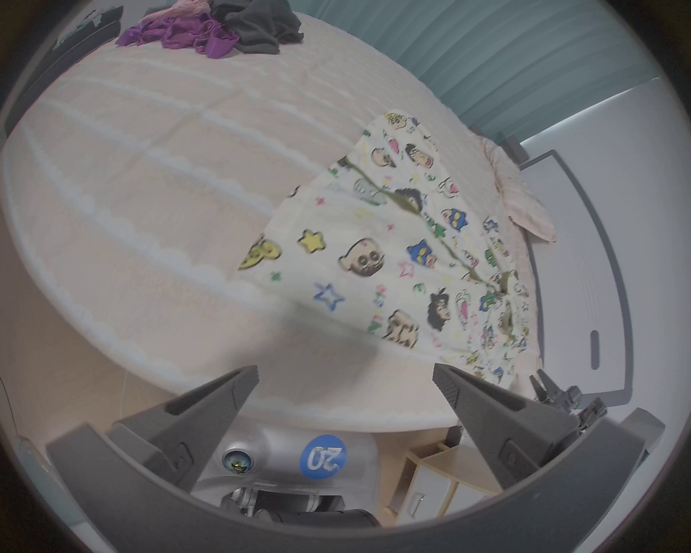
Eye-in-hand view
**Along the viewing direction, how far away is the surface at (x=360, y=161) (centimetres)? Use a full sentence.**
The camera sees the surface at (x=360, y=161) at a depth of 21.8cm.

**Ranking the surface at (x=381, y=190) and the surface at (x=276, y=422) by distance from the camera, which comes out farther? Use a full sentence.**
Measured from the camera, the farther of the surface at (x=381, y=190) and the surface at (x=276, y=422) is the surface at (x=381, y=190).

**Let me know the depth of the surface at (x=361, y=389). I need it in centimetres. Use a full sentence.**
Looking through the camera, the surface at (x=361, y=389) is about 15.0cm away.

